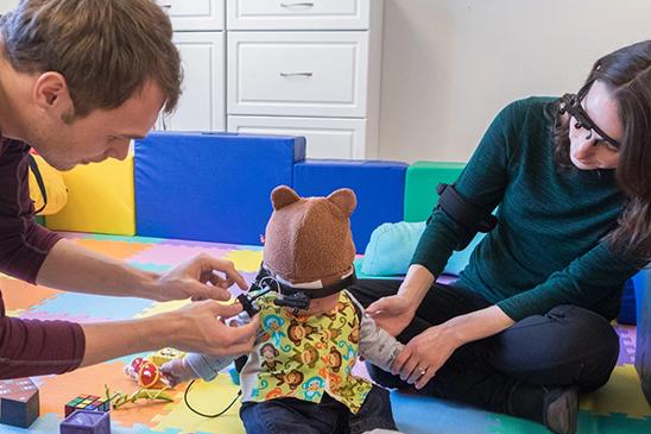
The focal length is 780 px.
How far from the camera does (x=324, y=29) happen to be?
311 cm

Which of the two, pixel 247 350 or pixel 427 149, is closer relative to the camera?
pixel 247 350

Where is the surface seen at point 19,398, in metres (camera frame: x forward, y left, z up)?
(1.27, 0.50, -0.30)

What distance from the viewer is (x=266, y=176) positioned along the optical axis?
250 centimetres

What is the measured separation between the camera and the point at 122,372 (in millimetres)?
1506

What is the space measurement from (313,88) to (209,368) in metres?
2.08

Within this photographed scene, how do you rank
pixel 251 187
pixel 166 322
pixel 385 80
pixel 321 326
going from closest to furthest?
1. pixel 166 322
2. pixel 321 326
3. pixel 251 187
4. pixel 385 80

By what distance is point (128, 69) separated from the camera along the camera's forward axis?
81cm

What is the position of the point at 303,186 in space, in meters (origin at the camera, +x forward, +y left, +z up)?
(2.47, 0.07, 0.10)

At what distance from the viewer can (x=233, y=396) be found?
4.61 feet

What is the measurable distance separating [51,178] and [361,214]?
3.33 ft

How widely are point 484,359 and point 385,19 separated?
2254mm

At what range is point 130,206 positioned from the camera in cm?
264

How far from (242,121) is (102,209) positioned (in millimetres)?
854

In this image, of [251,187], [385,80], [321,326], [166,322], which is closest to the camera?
[166,322]

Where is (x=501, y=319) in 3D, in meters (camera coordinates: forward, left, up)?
(1.31, -0.30, -0.17)

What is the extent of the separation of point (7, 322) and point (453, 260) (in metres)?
1.38

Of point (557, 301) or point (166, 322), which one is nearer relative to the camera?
point (166, 322)

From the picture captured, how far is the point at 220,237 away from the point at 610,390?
143cm

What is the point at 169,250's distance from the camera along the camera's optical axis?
2456mm

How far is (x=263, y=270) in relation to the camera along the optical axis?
120cm

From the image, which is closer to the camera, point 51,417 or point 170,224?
point 51,417

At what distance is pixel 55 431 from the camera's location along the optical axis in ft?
4.14
